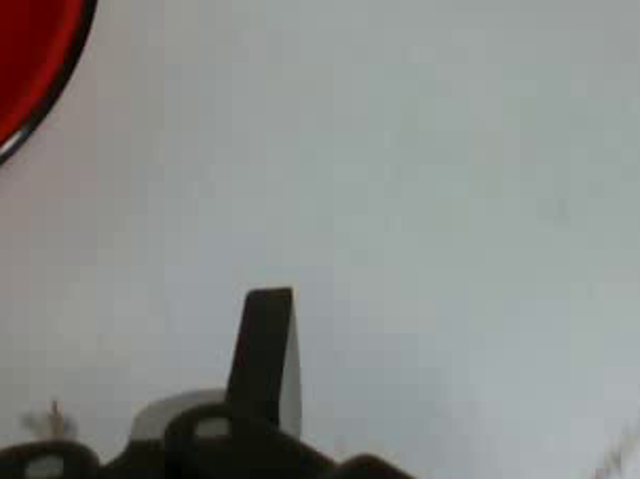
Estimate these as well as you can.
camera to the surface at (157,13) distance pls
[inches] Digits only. 15
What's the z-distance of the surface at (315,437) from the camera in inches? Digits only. 13
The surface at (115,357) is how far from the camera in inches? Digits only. 14
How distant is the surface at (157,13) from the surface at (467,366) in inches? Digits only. 5
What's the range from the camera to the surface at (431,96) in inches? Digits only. 15
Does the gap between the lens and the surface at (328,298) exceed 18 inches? no
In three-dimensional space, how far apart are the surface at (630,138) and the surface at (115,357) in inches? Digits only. 6
